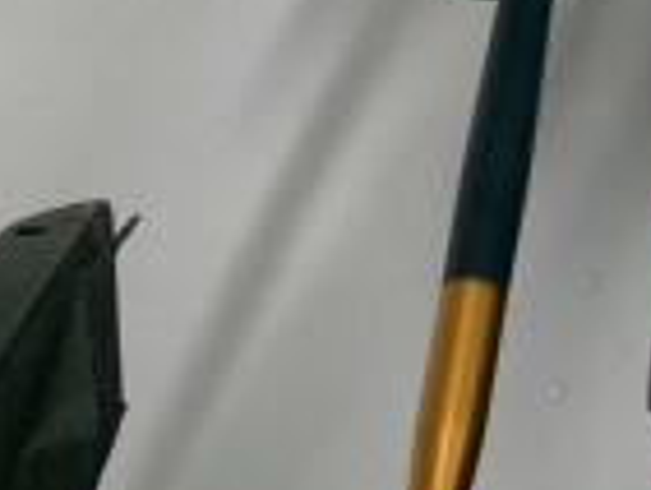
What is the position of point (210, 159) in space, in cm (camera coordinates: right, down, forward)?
(-2.3, -1.7, 20.2)

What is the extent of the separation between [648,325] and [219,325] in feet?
0.279

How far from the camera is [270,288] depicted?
199 mm

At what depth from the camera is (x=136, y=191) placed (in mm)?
201

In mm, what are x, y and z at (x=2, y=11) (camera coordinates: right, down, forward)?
(-67, -48, 204)

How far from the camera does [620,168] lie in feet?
0.667

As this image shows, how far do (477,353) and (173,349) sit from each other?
3.52 inches

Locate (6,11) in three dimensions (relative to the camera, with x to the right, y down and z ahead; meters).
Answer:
(-0.066, -0.048, 0.204)

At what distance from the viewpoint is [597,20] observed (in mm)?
206

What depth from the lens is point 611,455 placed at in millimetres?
198

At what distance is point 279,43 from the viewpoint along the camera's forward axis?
0.204 meters

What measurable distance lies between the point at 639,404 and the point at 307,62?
95mm

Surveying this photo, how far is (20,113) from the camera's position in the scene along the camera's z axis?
0.202 metres

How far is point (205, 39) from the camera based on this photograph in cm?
20.4

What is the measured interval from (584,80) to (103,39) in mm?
98

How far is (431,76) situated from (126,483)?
101 mm

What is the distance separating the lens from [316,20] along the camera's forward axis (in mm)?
205
